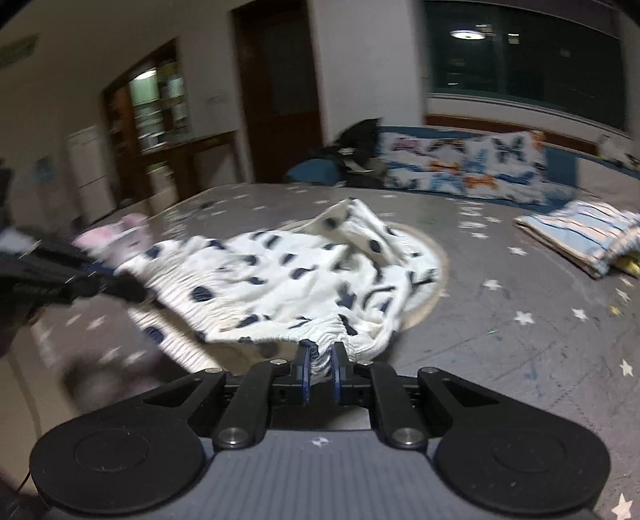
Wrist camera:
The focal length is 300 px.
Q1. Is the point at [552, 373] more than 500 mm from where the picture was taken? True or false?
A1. False

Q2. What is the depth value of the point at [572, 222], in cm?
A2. Approximately 35.4 cm

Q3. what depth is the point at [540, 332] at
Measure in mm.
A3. Approximately 240 mm

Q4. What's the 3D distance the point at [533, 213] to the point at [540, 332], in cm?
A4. Approximately 39.8 cm

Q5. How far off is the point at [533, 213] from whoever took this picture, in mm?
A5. Approximately 505 mm

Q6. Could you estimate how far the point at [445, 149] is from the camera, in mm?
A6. Approximately 1659 mm

